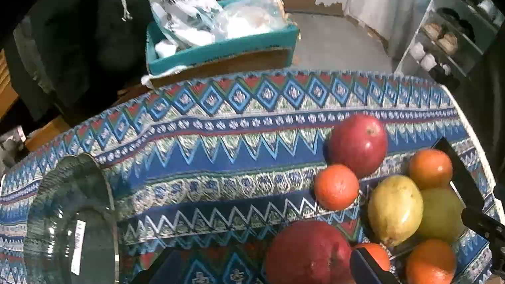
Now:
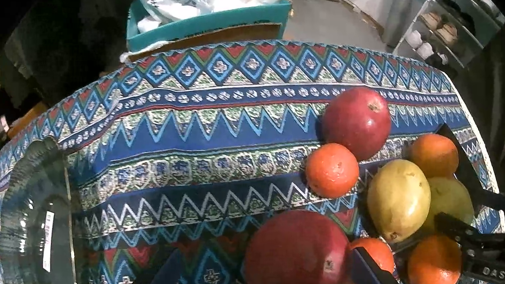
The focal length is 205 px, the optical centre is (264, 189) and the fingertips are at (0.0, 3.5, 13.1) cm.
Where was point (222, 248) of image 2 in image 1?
[246, 252]
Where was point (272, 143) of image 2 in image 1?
[286, 165]
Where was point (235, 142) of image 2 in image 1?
[255, 164]
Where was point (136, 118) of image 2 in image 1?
[169, 142]
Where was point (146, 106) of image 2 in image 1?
[177, 131]
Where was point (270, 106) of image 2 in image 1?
[283, 132]
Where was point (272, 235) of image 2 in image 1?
[286, 241]
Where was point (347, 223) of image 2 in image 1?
[350, 231]
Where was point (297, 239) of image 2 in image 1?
[307, 244]
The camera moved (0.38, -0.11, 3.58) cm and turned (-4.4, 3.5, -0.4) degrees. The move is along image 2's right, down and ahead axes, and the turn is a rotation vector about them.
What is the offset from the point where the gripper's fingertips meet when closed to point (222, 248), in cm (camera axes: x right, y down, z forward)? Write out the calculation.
Same point in image 1: (246, 252)
Lens distortion: small
Without the rotation = (246, 252) rotated by (4.4, -3.5, 0.4) degrees = (233, 235)
Shift in y = 235 - 248 = -13 px
Pixels from centre = 235 - 189 = 46 px
Depth = (focal length * move down - pixels from centre * move ahead) / shift = (205 * (-0.11) - 46 * 3.58) / (-13) = (-22.55 - 164.68) / (-13) = -187.23 / (-13) = 14.4 cm
Right of the camera ~ -3.1 cm
Down from the camera ~ 4.4 cm
Offset = (right, down, depth) - fingertips = (-3.1, 4.4, 14.4) - (0.0, 3.5, 13.1) = (-3.1, 0.9, 1.3) cm
Would the fingertips close on that exact spot? maybe
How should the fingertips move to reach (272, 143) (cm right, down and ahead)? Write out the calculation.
Same point in image 1: (286, 165)
Lens distortion: small
Without the rotation = (286, 165) rotated by (4.4, -3.5, 0.4) degrees = (274, 149)
Shift in y = 149 - 143 = 6 px, too small to triangulate
Depth ~ 18.9 cm
Right of the camera = (x - centre x) * depth / focal length = (272 - 264) * 18.9 / 205 = 0.7 cm
Down from the camera = (y - centre y) * depth / focal length = (143 - 189) * 18.9 / 205 = -4.2 cm
Offset = (right, down, depth) - fingertips = (0.7, -4.2, 18.9) - (0.0, 3.5, 13.1) = (0.7, -7.7, 5.8) cm
Would the fingertips close on that exact spot? no
